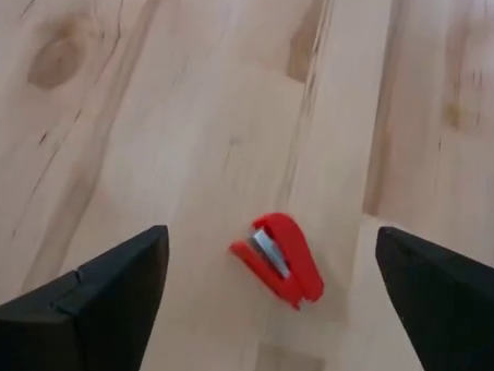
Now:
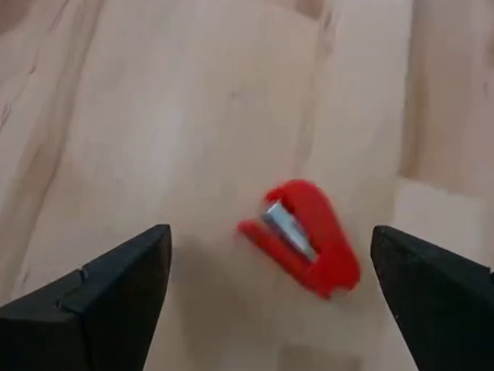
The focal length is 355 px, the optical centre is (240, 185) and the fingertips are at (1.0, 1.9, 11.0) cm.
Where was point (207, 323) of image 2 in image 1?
[198, 324]
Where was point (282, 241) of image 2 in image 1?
[264, 260]
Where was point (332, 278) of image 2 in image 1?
[300, 292]
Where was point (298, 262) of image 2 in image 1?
[274, 277]
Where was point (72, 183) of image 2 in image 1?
[104, 206]
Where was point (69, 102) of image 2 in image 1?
[104, 140]
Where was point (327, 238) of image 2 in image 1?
[299, 259]
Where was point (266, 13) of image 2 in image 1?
[262, 76]
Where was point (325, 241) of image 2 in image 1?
[297, 262]
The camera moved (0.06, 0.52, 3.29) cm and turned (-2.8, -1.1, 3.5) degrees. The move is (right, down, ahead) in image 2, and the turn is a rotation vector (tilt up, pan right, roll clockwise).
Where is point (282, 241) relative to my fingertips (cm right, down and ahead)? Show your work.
Match in image 1: (264, 260)
Lens distortion: small
With the camera's turn undone = (264, 260) rotated by (2.8, 1.1, -3.5) degrees = (275, 240)
Disparity in x = 275 − 282 = -7 px, too small to triangulate
Depth by eye ≈ 11.8 cm
Right of the camera = (x − centre x) × depth ÷ focal length = (282 − 240) × 11.8 ÷ 355 = 1.4 cm
Down from the camera = (y − centre y) × depth ÷ focal length = (241 − 185) × 11.8 ÷ 355 = 1.9 cm
Offset = (right, down, depth) − fingertips = (1.4, 1.9, 11.8) − (1.0, 1.9, 11.0) = (0.4, 0.0, 0.8) cm
Between the fingers? maybe
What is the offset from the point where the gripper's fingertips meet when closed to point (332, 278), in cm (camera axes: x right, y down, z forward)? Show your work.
Match in image 1: (300, 292)
Lens distortion: small
With the camera's turn undone = (300, 292) rotated by (2.8, 1.1, -3.5) degrees = (312, 270)
Disparity in x = 312 − 332 = -20 px
Pixels from centre = 312 − 240 = 72 px
Depth = (focal length × move right − pixels from centre × move ahead) ÷ disparity = (355 × 0.06 − 72 × 3.29) ÷ (-20) = (21.3 − 236.88) ÷ (-20) = -215.58 ÷ (-20) = 10.8 cm
Right of the camera = (x − centre x) × depth ÷ focal length = (332 − 240) × 10.8 ÷ 355 = 2.8 cm
Down from the camera = (y − centre y) × depth ÷ focal length = (278 − 185) × 10.8 ÷ 355 = 2.8 cm
Offset = (right, down, depth) − fingertips = (2.8, 2.8, 10.8) − (1.0, 1.9, 11.0) = (1.8, 0.9, -0.2) cm
Between the fingers? yes
